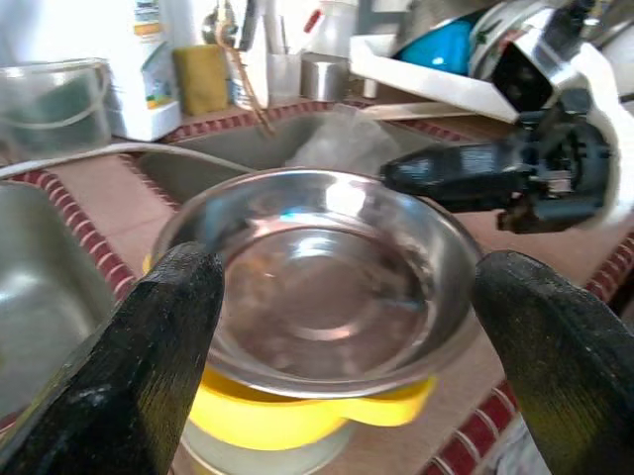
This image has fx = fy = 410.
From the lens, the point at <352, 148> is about 24.5 in away.
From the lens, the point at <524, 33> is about 8.9 in away.
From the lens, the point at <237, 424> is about 6.1 in away.
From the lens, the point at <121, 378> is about 2.2 in away.
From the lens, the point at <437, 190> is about 8.4 in away.
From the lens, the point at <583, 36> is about 8.2 in away.
